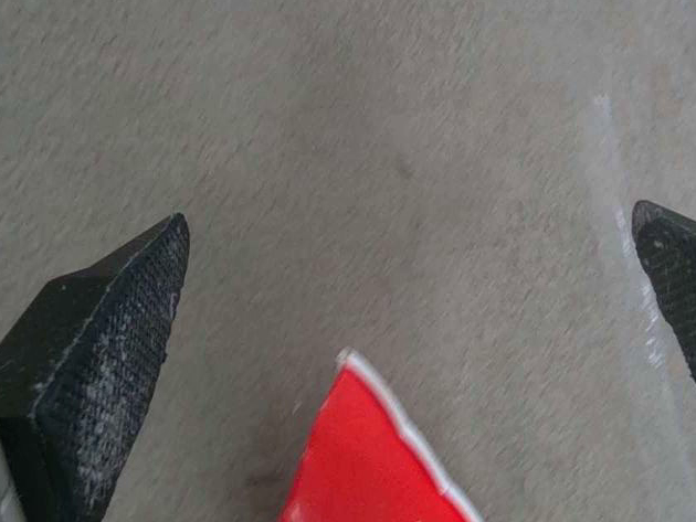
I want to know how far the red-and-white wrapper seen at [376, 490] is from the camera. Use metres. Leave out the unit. 0.226
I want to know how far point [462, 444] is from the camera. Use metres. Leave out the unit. 0.278
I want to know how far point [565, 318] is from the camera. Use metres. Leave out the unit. 0.323
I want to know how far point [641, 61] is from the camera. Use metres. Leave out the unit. 0.395
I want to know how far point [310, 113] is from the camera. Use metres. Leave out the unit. 0.269
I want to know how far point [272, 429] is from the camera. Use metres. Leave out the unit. 0.244
